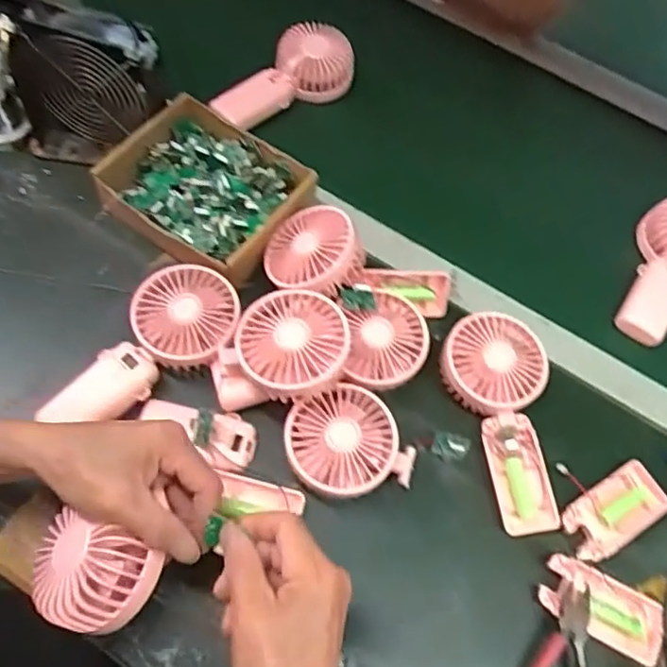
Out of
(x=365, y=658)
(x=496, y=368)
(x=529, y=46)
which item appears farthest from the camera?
(x=529, y=46)

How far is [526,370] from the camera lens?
514 millimetres

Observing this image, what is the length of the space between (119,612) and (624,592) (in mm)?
374

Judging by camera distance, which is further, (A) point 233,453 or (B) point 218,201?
(B) point 218,201

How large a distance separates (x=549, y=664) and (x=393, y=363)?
25.5cm

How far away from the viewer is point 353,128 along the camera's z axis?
70.0 centimetres

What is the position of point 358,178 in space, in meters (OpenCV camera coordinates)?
(0.030, -0.189, 0.720)

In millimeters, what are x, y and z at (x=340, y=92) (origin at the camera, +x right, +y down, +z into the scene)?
(8, -279, 687)

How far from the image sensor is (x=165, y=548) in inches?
14.75

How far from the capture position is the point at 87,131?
59.9 cm

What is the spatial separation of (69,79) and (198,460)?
38.2 centimetres

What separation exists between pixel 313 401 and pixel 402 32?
57.3 centimetres

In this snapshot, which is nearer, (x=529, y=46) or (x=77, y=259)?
(x=77, y=259)

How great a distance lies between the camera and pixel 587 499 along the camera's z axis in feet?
1.639

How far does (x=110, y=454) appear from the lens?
0.369 metres

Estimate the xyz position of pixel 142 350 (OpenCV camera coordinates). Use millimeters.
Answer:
(-158, 14, 490)

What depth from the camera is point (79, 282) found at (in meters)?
0.539

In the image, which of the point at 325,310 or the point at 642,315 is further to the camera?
the point at 642,315

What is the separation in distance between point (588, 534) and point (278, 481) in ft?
0.848

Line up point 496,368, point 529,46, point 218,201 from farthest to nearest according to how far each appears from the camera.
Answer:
point 529,46 > point 218,201 > point 496,368

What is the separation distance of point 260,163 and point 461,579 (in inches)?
16.38

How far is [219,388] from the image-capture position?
49.0 cm

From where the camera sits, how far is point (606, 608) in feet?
1.510
